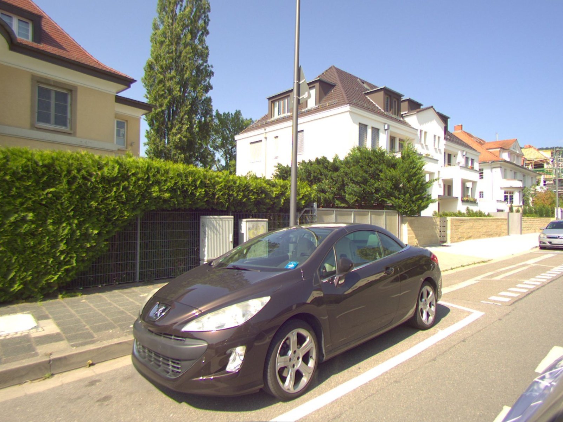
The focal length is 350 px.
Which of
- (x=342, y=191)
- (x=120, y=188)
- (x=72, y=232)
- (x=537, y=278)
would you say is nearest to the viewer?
(x=72, y=232)

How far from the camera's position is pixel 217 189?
329 inches

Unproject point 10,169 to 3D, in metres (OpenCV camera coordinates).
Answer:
(-4.29, -0.63, 5.32)

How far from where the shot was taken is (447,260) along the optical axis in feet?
39.6

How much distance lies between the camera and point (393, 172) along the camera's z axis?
14.4 metres

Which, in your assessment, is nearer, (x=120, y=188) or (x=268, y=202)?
(x=120, y=188)

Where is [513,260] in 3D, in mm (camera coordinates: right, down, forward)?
(8062, 1642, 12600)

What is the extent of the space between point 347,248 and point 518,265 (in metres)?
9.42

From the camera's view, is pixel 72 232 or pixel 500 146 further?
pixel 500 146

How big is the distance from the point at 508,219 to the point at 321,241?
1019 inches

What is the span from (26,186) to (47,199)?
35 centimetres

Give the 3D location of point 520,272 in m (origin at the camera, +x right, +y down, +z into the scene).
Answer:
(6.32, 1.56, 9.59)

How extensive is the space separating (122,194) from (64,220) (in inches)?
42.9

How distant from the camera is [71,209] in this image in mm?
5993

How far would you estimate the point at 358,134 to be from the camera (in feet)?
74.9

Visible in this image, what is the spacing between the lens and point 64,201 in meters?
5.84

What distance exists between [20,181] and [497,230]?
25.5 meters

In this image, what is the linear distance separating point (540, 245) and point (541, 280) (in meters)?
11.8

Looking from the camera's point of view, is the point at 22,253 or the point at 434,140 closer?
the point at 22,253

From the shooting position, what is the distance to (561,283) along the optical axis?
7973mm

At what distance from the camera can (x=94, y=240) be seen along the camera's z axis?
6.27 m

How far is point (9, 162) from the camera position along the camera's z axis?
5.38 m

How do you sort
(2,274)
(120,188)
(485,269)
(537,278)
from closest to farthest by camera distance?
(2,274)
(120,188)
(537,278)
(485,269)
